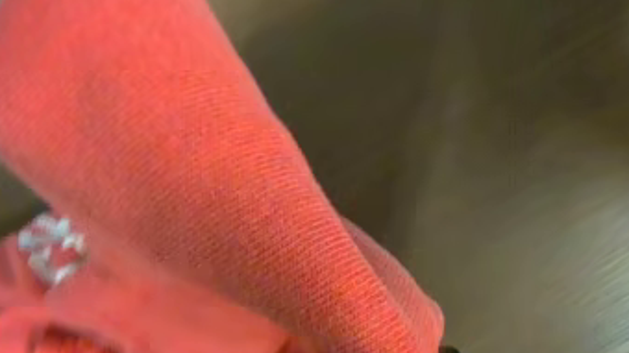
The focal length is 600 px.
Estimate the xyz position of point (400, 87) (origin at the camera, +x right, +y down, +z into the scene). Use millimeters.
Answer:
(46, -47, 317)

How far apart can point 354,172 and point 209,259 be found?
8.94 inches

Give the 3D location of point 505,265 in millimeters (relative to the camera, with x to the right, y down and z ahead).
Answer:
(99, 46, 299)

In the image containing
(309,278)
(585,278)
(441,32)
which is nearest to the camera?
(309,278)

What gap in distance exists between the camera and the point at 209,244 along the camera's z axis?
0.090 m

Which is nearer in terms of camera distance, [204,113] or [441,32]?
[204,113]

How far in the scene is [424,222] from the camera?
1.007ft

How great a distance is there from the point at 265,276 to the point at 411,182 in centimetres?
23.2

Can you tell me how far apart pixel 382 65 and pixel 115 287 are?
17.3 centimetres

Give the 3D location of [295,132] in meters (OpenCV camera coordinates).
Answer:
(-0.009, -0.023, 0.321)

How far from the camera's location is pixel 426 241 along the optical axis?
0.306 metres

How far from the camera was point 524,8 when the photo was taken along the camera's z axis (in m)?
0.314

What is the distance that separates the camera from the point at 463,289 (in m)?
0.300

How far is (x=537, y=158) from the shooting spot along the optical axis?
0.995 feet

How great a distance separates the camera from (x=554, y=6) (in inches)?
12.27

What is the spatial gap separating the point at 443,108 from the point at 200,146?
241 mm

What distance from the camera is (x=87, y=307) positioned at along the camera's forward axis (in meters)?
0.313

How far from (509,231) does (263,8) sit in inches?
7.00

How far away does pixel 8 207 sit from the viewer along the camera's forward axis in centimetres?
33.6

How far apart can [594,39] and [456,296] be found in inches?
6.23

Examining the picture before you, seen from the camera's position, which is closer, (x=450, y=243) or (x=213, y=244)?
(x=213, y=244)

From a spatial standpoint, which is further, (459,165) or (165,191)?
(459,165)

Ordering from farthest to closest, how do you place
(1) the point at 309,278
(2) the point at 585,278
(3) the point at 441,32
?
(3) the point at 441,32 > (2) the point at 585,278 > (1) the point at 309,278
